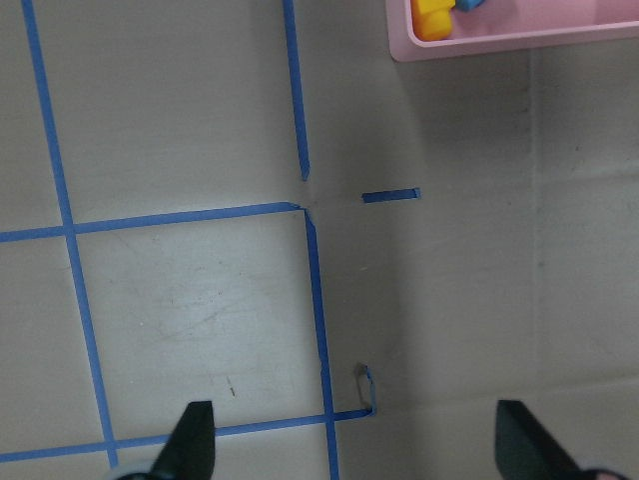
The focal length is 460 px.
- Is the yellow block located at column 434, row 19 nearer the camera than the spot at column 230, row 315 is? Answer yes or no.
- Yes
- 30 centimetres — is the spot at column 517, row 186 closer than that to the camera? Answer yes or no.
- No
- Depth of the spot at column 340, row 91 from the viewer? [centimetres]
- 45.8 centimetres
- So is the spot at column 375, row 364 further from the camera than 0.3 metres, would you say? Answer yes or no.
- Yes
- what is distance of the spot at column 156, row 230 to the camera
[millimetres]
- 469 millimetres
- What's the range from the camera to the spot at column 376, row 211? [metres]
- 0.481 metres
